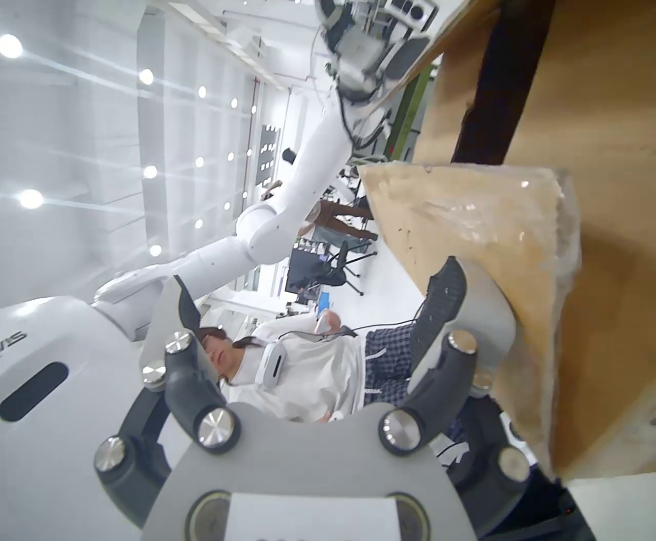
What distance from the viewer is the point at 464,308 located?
7.5cm

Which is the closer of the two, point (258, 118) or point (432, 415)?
point (432, 415)

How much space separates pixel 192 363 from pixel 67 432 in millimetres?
294

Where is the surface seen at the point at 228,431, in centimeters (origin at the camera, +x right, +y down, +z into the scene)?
(-2.1, 4.0, 5.5)

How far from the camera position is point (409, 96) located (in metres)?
1.44

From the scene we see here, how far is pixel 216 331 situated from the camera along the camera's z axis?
35.63 inches

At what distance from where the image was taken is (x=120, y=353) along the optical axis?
1.053 feet

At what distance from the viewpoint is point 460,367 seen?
6.5cm

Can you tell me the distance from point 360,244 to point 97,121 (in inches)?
145.26

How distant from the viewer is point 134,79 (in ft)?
10.77

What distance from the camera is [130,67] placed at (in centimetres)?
317.9

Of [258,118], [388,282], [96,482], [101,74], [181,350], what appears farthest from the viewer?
[258,118]

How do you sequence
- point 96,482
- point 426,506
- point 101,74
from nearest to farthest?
point 426,506, point 96,482, point 101,74

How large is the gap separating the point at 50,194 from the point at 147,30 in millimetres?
2673

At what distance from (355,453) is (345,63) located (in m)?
0.38

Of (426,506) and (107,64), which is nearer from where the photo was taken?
(426,506)

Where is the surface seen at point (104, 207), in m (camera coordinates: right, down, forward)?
(-2.929, -0.713, 3.262)

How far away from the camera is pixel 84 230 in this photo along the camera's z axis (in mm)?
3055

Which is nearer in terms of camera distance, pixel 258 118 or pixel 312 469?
pixel 312 469

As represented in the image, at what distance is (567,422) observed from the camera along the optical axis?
0.08 meters

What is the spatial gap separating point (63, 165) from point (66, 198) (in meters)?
0.38

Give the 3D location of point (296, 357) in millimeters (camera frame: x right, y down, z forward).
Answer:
(-77, 358, 881)

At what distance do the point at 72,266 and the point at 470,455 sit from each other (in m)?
4.30
